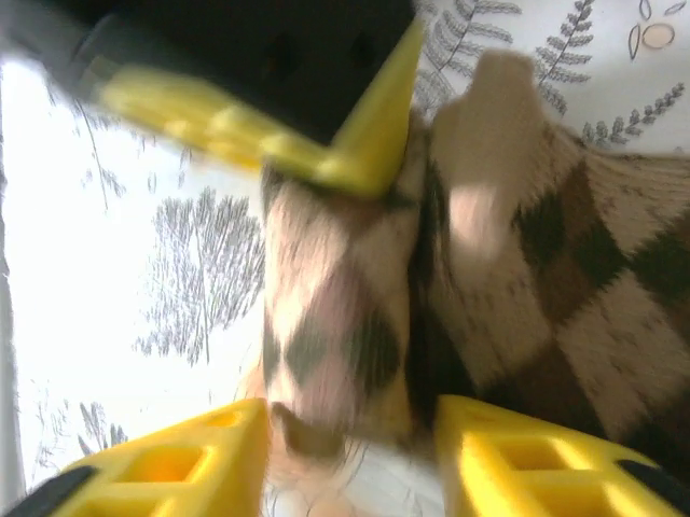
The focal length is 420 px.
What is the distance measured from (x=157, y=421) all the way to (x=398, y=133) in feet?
0.381

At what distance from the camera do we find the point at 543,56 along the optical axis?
0.120 m

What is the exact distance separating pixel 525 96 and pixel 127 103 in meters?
0.078

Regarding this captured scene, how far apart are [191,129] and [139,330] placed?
91 millimetres

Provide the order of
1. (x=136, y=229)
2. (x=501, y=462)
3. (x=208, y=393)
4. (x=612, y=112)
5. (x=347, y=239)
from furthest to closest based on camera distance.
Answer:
1. (x=136, y=229)
2. (x=208, y=393)
3. (x=612, y=112)
4. (x=347, y=239)
5. (x=501, y=462)

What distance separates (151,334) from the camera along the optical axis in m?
0.143

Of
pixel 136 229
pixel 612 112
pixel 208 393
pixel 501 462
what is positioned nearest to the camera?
pixel 501 462

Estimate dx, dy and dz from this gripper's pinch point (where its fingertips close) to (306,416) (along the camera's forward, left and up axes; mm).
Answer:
(-12, 9, 5)

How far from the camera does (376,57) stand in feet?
0.245

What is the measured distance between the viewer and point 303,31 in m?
0.063

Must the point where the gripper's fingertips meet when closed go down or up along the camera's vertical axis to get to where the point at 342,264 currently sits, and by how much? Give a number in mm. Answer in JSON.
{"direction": "up", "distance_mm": 34}

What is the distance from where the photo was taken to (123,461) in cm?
6.5

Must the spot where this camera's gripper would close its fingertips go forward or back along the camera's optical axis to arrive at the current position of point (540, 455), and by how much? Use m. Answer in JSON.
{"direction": "back", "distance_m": 0.021}

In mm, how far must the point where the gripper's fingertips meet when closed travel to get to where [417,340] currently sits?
23

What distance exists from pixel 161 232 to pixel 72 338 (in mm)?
52

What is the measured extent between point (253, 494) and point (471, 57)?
129 mm

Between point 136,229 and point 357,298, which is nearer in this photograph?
point 357,298

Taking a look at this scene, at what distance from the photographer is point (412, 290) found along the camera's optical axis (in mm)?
96

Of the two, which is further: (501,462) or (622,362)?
(622,362)

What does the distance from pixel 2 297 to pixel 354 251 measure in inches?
6.71

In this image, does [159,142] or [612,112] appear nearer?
[612,112]

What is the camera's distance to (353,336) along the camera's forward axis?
80mm

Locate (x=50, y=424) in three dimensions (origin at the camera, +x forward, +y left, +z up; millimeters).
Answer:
(149, 107, -60)

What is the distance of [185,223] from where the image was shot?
0.488ft

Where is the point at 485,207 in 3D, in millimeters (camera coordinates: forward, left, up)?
(83, -27, 10)

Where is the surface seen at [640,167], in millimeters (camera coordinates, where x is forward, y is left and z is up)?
(102, -71, 22)

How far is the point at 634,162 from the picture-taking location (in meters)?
0.104
